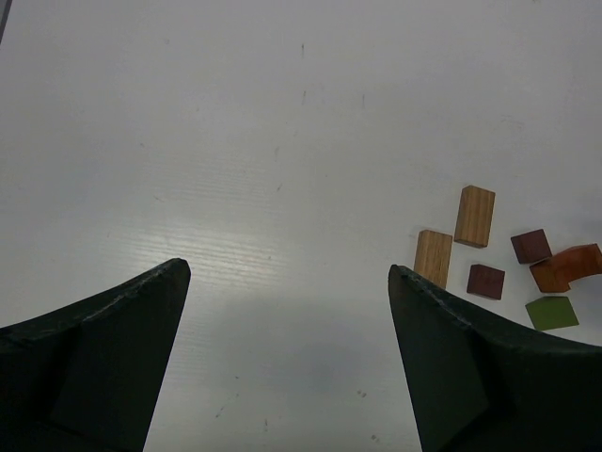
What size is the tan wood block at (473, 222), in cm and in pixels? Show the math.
Physical size ≈ 6.0 cm
Edge pixels: (470, 245), (479, 188)
Size in pixels = √((479 - 470)² + (245 - 188)²) = 58 px
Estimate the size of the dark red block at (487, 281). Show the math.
Physical size ≈ 3.3 cm
Edge pixels: (469, 278), (503, 284)
Size in pixels = √((503 - 469)² + (284 - 278)²) = 35 px
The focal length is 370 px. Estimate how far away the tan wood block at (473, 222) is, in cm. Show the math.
Distance = focal length × physical size / size in pixels = 370 × 6.0 / 58 = 38.3 cm
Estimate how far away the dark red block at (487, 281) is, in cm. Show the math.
Distance = focal length × physical size / size in pixels = 370 × 3.3 / 35 = 34.9 cm
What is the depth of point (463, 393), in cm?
8.2
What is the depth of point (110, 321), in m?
0.091
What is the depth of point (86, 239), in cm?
34.0
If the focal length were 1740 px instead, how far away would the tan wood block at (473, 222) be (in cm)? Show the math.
Distance = focal length × physical size / size in pixels = 1740 × 6.0 / 58 = 180.0 cm
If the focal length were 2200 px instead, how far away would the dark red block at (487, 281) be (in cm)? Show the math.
Distance = focal length × physical size / size in pixels = 2200 × 3.3 / 35 = 207.4 cm
